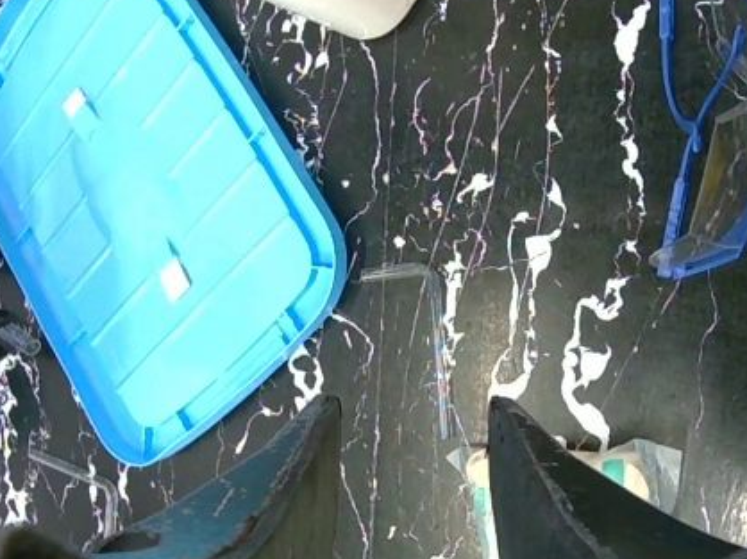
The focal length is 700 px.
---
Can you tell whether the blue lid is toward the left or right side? Left.
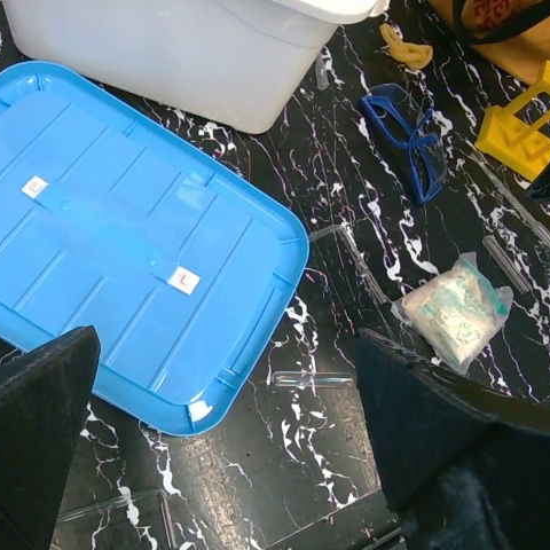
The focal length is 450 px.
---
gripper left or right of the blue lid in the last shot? Right.
